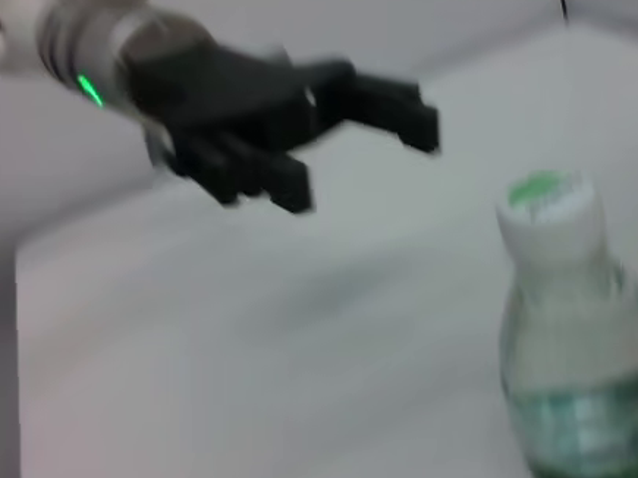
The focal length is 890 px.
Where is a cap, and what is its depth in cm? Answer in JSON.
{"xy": [553, 226], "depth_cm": 26.3}
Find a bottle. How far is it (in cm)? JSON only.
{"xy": [588, 362], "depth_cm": 28.8}
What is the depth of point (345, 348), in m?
0.541
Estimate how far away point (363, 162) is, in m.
0.769
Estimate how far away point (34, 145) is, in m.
0.794
